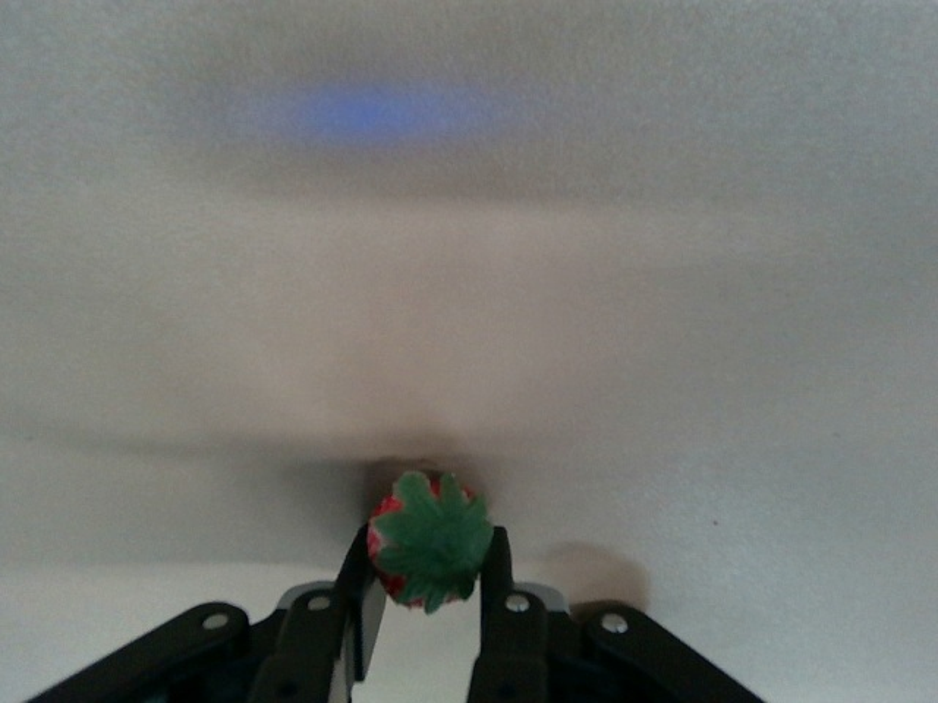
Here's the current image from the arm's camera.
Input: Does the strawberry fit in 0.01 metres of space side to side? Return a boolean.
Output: False
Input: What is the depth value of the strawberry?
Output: 0.132 metres.
